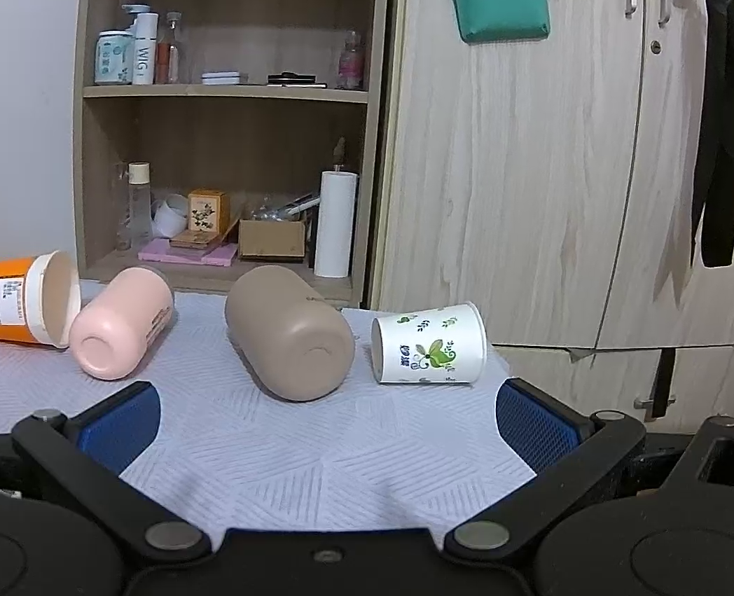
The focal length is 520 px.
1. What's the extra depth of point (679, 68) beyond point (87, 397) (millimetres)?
Approximately 329 millimetres.
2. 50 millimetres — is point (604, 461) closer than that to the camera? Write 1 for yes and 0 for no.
0
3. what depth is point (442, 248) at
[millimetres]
Approximately 765 millimetres.
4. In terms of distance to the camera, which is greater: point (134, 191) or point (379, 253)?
Point (134, 191).
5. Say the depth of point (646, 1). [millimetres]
Approximately 631 millimetres.
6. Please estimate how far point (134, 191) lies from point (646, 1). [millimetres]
Approximately 958 millimetres.
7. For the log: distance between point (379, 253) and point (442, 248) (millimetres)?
Approximately 94 millimetres.
